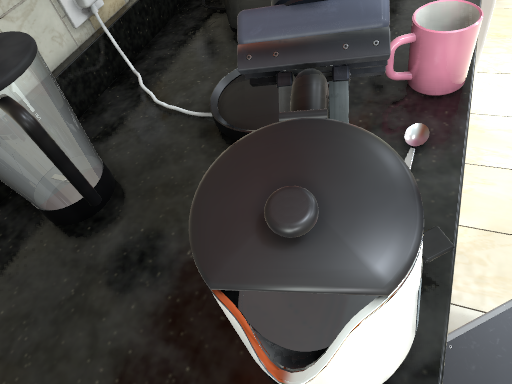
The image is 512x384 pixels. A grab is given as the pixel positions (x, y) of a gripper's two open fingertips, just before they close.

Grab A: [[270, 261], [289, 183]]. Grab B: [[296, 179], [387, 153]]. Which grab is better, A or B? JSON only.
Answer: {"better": "A", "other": "misses"}

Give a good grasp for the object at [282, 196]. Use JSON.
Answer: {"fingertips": [[247, 235], [342, 209]]}

